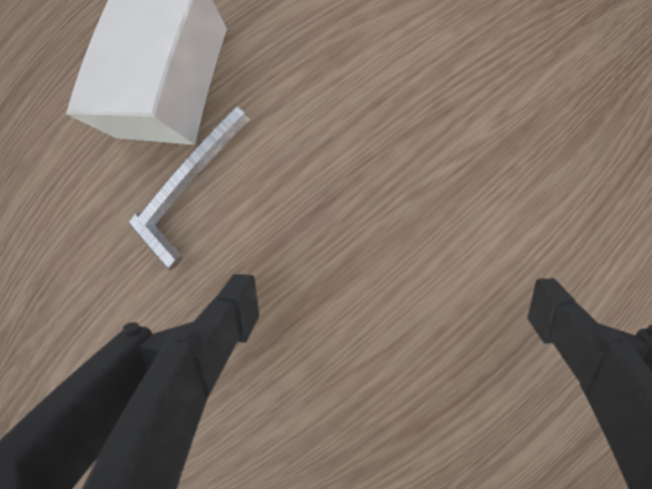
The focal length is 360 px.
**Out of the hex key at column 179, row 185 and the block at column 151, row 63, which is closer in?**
block

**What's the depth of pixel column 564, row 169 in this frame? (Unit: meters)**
0.122

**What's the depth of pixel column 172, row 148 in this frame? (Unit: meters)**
0.127

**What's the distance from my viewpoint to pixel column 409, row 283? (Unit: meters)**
0.124

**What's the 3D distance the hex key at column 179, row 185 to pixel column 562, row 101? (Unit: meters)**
0.155

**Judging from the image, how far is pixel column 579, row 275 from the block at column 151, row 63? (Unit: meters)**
0.172

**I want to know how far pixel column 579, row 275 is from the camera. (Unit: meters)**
0.122

